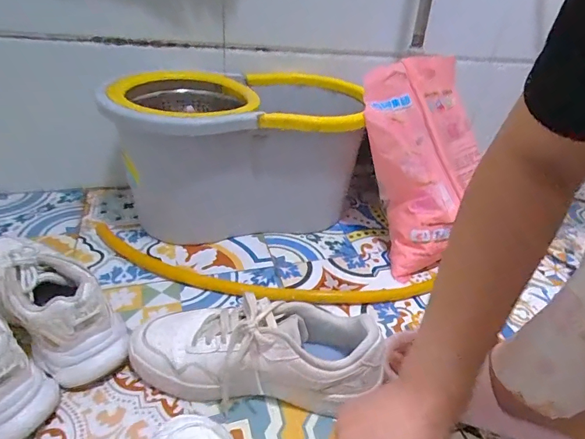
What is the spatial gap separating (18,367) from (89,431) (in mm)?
96

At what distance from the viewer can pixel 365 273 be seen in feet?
2.17

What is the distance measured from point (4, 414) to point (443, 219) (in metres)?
0.59

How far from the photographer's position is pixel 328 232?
747 millimetres

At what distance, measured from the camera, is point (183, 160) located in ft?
1.92

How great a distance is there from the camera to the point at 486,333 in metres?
0.32

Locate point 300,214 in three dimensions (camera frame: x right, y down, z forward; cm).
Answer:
(1.5, -0.9, 73.8)

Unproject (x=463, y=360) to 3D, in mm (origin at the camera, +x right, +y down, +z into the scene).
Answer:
(137, 113, 321)

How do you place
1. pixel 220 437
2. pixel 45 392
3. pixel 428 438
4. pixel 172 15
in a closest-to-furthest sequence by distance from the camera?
pixel 428 438 → pixel 220 437 → pixel 45 392 → pixel 172 15

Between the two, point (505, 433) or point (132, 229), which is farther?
point (132, 229)

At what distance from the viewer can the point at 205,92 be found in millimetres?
729

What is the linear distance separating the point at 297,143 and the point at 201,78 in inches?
9.16

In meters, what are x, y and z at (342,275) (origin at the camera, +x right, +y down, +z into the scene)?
(0.081, 0.089, 0.652)

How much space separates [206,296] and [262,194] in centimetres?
19.2

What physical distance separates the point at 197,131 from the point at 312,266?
0.28m

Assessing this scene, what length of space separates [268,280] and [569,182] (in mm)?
429

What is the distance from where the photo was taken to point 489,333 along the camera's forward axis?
0.32m

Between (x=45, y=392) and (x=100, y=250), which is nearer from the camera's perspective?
(x=45, y=392)

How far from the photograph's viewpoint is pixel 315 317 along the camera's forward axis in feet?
1.51

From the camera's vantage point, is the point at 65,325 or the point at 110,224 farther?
the point at 110,224

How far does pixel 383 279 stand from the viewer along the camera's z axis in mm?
650

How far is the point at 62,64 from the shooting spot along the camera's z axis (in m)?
0.68

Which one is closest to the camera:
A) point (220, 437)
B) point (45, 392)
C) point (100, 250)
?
point (220, 437)
